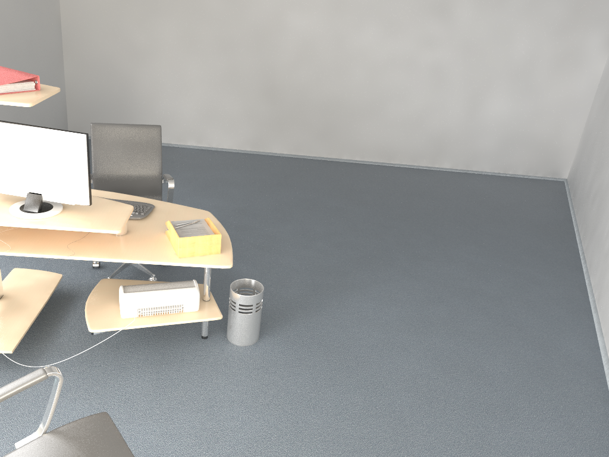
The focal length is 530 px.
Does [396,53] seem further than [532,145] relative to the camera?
No

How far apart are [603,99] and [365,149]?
9.84 ft

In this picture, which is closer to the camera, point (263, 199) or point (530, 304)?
point (530, 304)

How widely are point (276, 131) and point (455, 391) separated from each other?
472 cm

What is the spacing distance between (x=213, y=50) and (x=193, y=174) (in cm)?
167

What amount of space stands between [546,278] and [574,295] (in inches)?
11.7

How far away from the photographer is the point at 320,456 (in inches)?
102

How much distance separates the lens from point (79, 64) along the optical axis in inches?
257

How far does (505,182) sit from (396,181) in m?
1.66

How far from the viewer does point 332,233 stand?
5044 mm

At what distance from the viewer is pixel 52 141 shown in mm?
2556

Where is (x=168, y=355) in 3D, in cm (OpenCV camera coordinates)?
(-81, 76, 314)

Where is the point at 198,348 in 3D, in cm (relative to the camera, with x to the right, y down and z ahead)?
(-65, 74, 323)

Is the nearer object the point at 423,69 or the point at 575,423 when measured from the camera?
the point at 575,423

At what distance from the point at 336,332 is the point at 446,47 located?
4.75m

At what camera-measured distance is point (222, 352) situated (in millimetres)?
3226

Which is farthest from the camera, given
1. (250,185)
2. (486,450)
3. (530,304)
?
(250,185)

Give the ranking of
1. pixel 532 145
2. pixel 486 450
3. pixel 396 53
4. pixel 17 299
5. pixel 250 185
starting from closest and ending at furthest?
pixel 486 450 → pixel 17 299 → pixel 250 185 → pixel 396 53 → pixel 532 145

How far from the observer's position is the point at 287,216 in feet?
17.3

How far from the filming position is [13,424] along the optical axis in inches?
100

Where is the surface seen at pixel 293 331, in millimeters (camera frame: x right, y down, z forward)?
(-73, 687, 3511)

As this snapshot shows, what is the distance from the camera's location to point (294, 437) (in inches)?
105

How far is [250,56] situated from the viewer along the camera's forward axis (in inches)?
262
